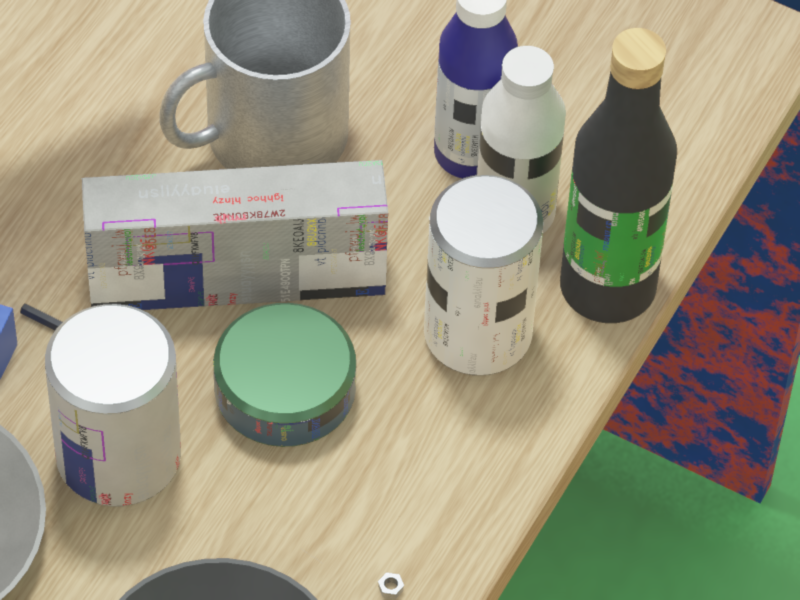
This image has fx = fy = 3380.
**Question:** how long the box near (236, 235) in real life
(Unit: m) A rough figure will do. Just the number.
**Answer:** 0.2

